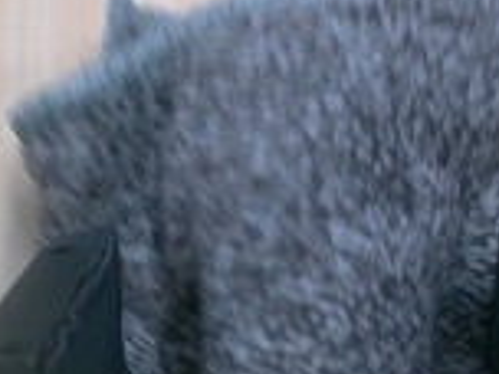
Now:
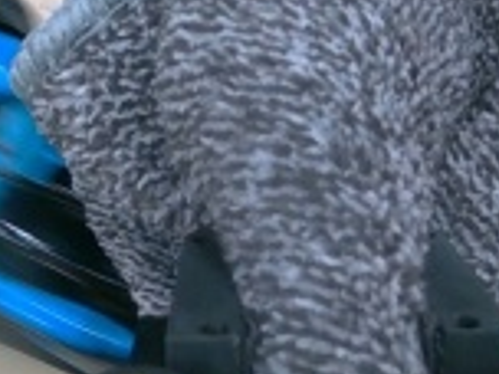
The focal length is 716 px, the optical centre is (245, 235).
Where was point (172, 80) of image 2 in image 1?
moved
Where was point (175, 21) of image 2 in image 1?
moved
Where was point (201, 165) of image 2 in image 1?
moved
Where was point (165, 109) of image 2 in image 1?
moved
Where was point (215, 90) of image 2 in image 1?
moved
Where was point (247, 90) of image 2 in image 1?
moved
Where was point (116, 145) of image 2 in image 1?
moved
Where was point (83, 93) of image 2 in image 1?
moved
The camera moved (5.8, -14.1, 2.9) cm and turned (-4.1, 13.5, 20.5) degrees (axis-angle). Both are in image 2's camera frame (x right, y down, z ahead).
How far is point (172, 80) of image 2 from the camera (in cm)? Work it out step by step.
Same point in image 1: it moved, so can't triangulate
Depth ≈ 9.1 cm
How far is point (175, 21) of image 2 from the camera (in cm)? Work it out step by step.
Same point in image 1: it moved, so can't triangulate
Depth ≈ 9.0 cm
